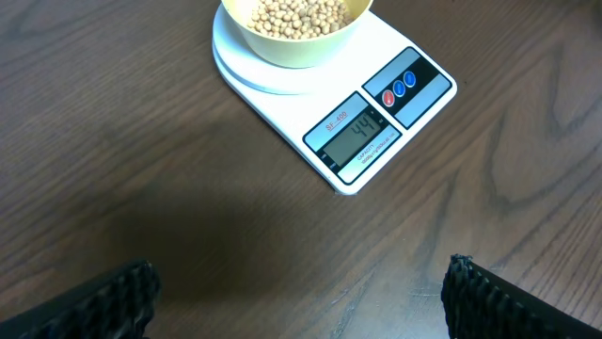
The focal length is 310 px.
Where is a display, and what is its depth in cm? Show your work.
Location: (345, 145)
Edge pixels: (344, 130), (360, 148)
Size in pixels = √((360 - 344)² + (148 - 130)²) = 24 px
Real size ≈ 2.0 cm
Depth = focal length × real size / size in pixels = 310 × 2.0 / 24 = 25.8 cm
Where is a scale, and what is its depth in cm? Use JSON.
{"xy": [348, 107], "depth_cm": 25.9}
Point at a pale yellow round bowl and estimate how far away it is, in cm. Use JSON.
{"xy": [289, 53], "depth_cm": 22.4}
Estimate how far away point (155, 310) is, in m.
0.220
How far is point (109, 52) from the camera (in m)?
0.310
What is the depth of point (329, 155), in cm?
24.5
